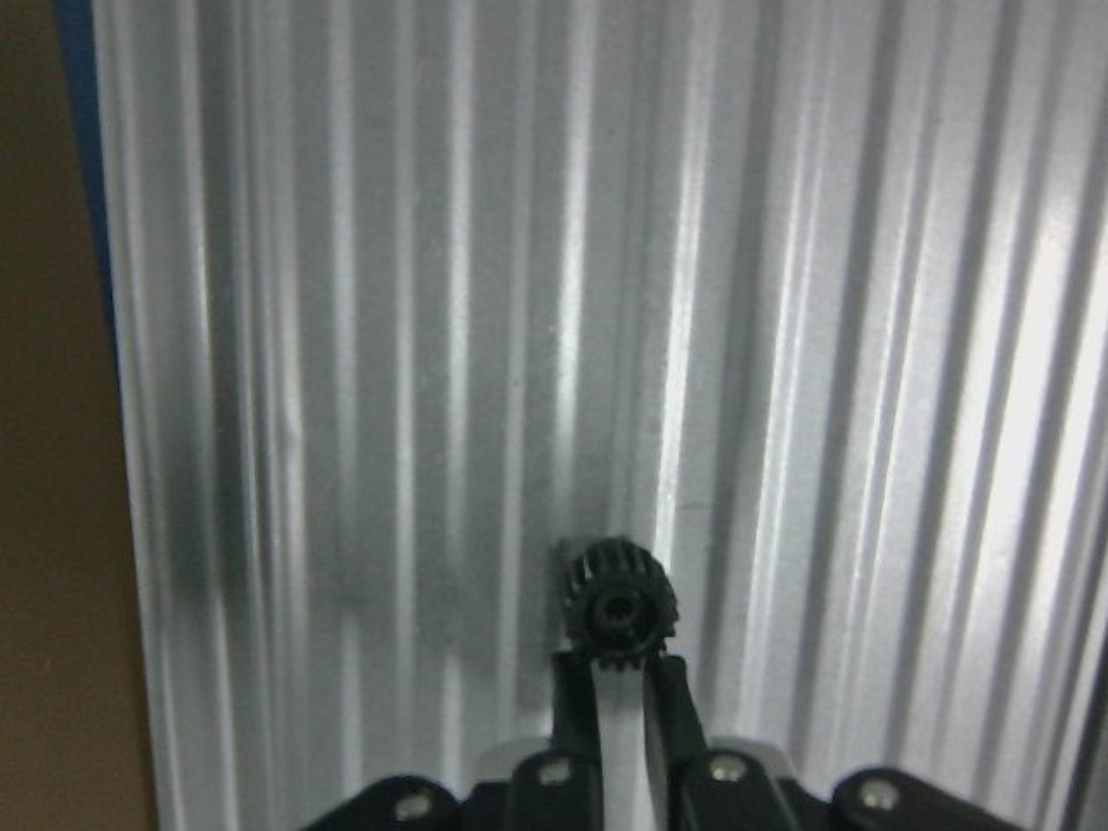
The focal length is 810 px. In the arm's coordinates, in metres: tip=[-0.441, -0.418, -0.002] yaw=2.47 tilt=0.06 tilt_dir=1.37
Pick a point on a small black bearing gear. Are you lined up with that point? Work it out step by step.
Small black bearing gear: at (617, 592)
Where the gripper would land: (616, 702)
Gap right in the image ~ 0.000 m
Gap up in the image ~ 0.027 m
Image right, in the arm's axes = (cos(yaw), sin(yaw)) = (cos(2.47), sin(2.47)) = (-0.783, 0.622)
Image up, in the arm's axes = (-sin(yaw), cos(yaw)) = (-0.622, -0.783)
Move = gap right * image right + gap up * image up = 0.000 * (-0.783, 0.622) + 0.027 * (-0.622, -0.783) = (-0.017, -0.021) m
Target = tip + move = (-0.441, -0.418) + (-0.017, -0.021) = (-0.458, -0.439) m
Distance to move = sqrt((-0.017)**2 + (-0.021)**2) = 0.027 m
Lined up (within 0.02 m)? 0.027 >= 0.02, so no
